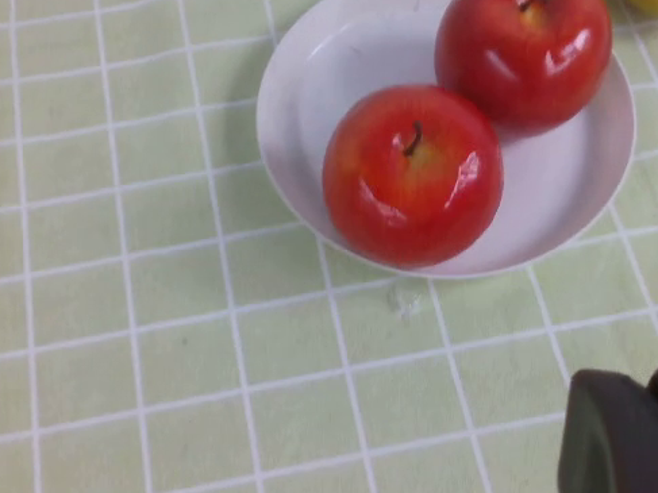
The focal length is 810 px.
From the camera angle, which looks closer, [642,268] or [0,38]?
[642,268]

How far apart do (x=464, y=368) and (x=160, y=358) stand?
0.143m

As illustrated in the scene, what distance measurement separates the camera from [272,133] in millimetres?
424

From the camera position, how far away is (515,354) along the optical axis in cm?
37.7

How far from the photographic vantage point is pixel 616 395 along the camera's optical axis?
0.336ft

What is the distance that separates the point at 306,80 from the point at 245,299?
0.128 metres

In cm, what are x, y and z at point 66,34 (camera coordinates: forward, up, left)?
(47.6, 12.3, 15.2)

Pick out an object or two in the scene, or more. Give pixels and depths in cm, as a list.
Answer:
- white plate (339,54): 45.2 cm

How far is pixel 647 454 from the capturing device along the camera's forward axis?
0.285ft

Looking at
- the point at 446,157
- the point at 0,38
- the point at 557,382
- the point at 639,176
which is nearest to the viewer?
the point at 446,157

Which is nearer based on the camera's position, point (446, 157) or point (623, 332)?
point (446, 157)

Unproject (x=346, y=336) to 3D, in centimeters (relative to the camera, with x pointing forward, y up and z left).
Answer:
(38.6, -4.3, -0.8)

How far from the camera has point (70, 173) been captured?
1.427 feet

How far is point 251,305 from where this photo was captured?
39.6 cm

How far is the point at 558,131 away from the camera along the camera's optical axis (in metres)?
0.422

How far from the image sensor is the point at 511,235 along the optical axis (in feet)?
1.314

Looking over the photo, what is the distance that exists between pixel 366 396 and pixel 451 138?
12.3 centimetres

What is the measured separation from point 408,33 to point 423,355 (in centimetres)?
18.6
